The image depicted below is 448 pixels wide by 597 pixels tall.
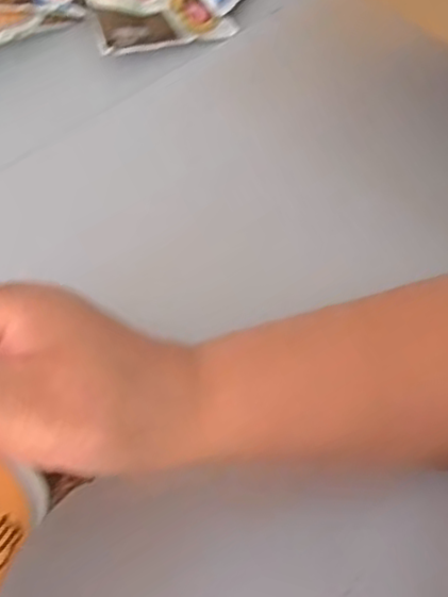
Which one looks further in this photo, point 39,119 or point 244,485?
point 39,119

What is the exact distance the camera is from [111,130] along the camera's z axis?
0.49 meters

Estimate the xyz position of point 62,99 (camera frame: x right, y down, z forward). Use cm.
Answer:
(-11.2, -13.8, 49.1)

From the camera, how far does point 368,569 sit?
1.072 ft

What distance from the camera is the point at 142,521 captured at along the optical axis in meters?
0.32

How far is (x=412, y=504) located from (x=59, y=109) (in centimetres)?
34.2

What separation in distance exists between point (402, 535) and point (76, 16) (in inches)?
15.44

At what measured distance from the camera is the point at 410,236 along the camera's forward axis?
0.42 meters

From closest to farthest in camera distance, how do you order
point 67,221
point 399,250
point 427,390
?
point 427,390 < point 399,250 < point 67,221

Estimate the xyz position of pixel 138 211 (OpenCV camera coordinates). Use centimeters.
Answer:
(-5.6, -5.8, 46.9)

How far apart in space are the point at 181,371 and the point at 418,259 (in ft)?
0.65

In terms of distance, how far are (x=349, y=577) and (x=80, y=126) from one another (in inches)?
13.23

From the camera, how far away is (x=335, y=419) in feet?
0.95

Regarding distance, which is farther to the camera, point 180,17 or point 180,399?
point 180,17

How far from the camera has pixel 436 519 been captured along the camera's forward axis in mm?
327

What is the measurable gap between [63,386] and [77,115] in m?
0.30

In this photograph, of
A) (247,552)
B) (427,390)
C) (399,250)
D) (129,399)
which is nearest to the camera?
(129,399)

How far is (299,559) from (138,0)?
372mm

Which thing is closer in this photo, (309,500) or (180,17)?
(309,500)

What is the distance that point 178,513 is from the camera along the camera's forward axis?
32.7 centimetres

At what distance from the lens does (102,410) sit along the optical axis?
254mm

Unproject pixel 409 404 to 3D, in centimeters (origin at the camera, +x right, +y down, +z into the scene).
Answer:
(7.5, 4.3, 29.0)

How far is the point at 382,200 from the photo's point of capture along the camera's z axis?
1.384 feet
